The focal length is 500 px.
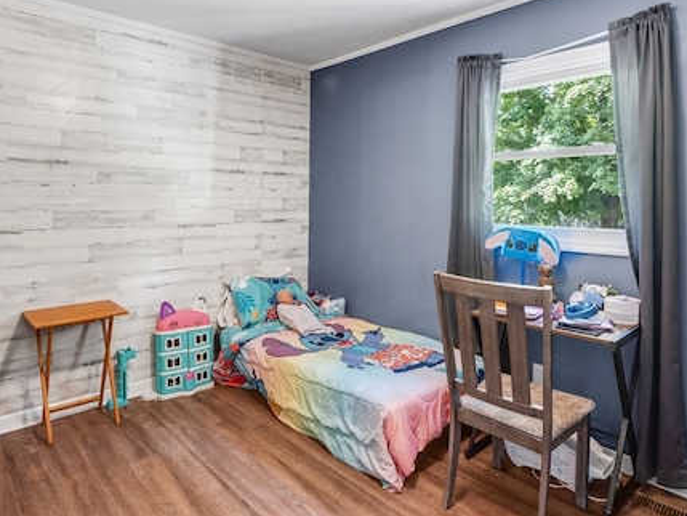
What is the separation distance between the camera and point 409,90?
3540mm

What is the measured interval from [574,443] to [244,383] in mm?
2141

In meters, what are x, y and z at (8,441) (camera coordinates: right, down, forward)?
(-1.89, 1.03, 2.71)

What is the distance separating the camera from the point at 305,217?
4403mm

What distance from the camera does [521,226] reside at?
2997mm

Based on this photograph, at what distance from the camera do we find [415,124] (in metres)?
3.52

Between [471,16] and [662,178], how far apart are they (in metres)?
1.50

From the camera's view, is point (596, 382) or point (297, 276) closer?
point (596, 382)

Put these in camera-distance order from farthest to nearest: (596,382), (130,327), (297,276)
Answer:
(297,276)
(130,327)
(596,382)

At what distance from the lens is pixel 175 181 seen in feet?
11.4

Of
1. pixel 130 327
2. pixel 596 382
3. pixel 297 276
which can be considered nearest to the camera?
pixel 596 382

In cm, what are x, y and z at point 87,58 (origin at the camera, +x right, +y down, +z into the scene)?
(-160, -125, 297)

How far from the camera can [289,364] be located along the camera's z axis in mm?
3001

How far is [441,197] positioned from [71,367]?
8.74 ft

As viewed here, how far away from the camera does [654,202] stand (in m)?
2.43

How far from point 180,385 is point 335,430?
4.25ft

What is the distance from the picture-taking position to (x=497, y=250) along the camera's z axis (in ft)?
10.1

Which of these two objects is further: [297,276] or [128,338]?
[297,276]

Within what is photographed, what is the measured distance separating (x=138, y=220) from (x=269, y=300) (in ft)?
3.74

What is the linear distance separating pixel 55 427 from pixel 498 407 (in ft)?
8.25

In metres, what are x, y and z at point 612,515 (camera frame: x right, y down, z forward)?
(1.16, 1.12, 2.32)

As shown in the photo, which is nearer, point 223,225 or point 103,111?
point 103,111

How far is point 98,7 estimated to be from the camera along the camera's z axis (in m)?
2.92
